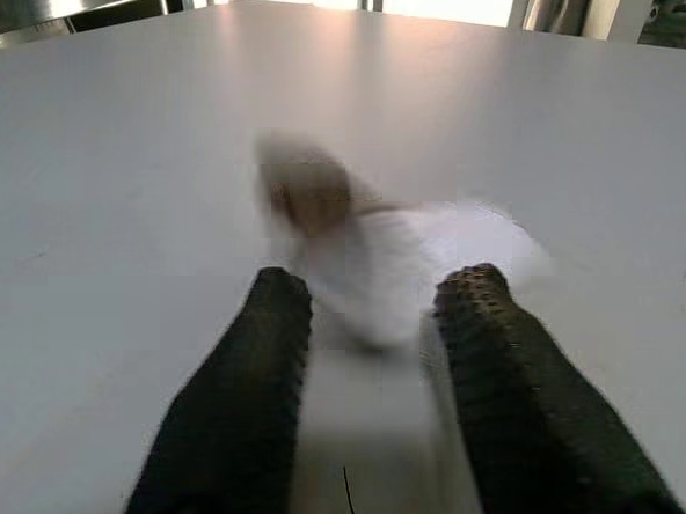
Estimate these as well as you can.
Q: Compared with the spot at column 549, row 417, is the spot at column 21, row 457 farther from the camera? (Y/N)
A: Y.
Q: Based on this photo, what's the distance between the spot at column 90, row 430 and the spot at column 494, row 307 in centimeters? Roughly is fine. Don't use digits.
A: Nine centimetres.
Q: distance the spot at column 369, row 491 and the spot at column 21, row 504
In centimeters, please. Roughly is fine. Don't use digits.
A: Seven centimetres.
Q: I want to know how far the spot at column 90, row 430 is from the camera. In centimeters, please. Roughly is fine. Don't use digits.
A: Ten centimetres.
Q: Does the spot at column 202, row 272 lie farther from the camera than the spot at column 21, row 504? (Y/N)
A: Y.
Q: Any idea how far the spot at column 202, row 272 is from the spot at column 549, row 417 in centimeters? Roughly is fine. Don't use digits.
A: Eleven centimetres.
